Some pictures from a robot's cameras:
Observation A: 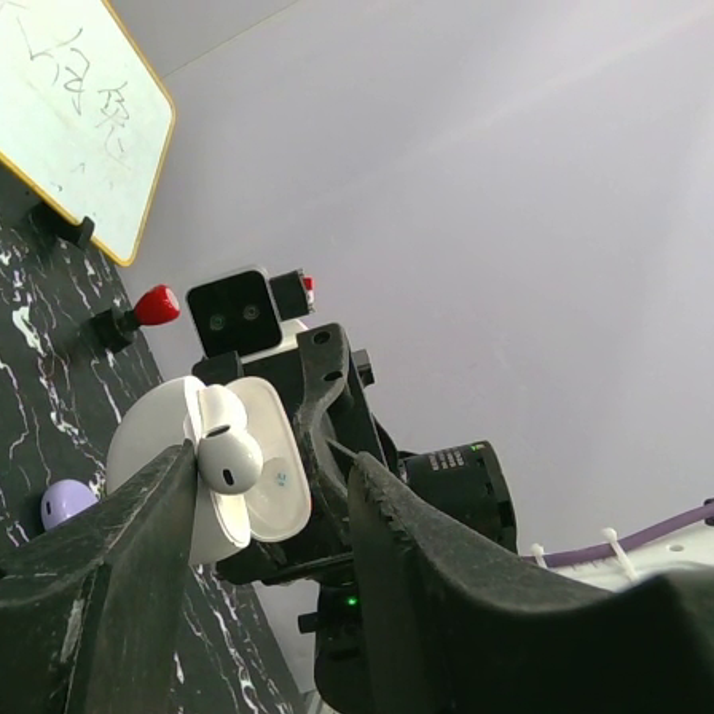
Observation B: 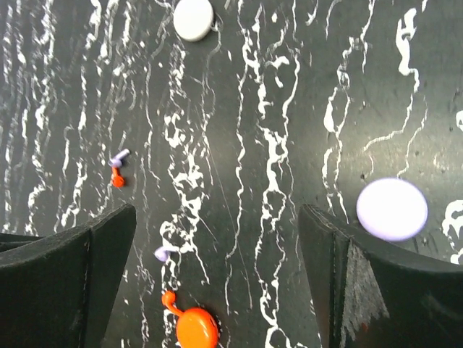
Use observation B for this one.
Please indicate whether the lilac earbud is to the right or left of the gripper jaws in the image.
left
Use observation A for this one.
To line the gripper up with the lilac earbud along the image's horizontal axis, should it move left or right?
left
